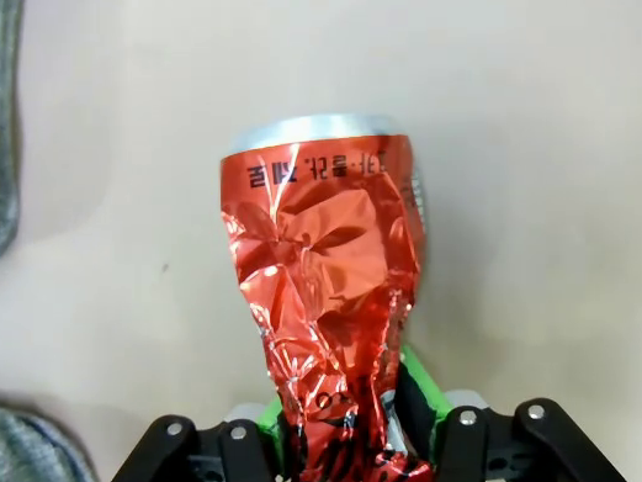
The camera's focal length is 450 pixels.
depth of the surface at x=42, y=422 0.174 metres.
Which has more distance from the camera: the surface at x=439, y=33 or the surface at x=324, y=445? The surface at x=439, y=33.
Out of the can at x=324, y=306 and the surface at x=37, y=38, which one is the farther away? The surface at x=37, y=38.
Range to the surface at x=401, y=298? 0.105 metres.
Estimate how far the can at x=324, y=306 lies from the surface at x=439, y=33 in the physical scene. 0.104 metres.
